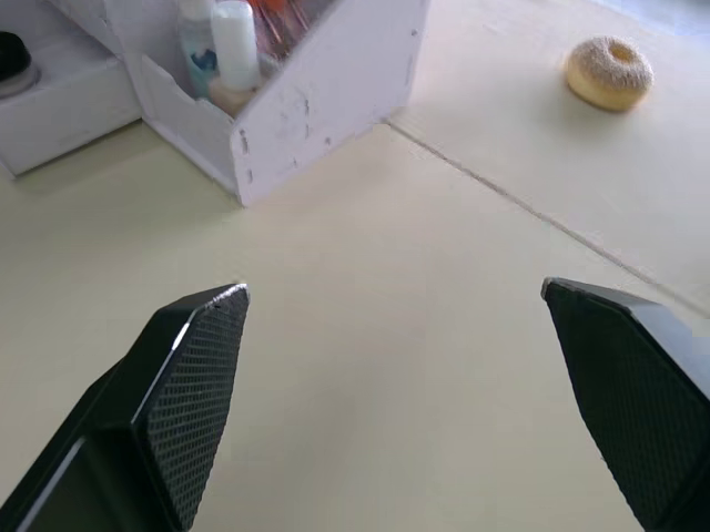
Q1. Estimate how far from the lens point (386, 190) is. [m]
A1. It's about 0.352 m away.

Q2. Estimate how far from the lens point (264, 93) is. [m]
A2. It's about 0.268 m away.

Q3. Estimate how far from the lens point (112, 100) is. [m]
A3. It's about 0.335 m away.

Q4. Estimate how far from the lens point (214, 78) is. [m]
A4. It's about 0.302 m away.

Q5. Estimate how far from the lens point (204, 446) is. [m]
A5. It's about 0.074 m away.

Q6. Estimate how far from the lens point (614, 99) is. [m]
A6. It's about 0.426 m away.

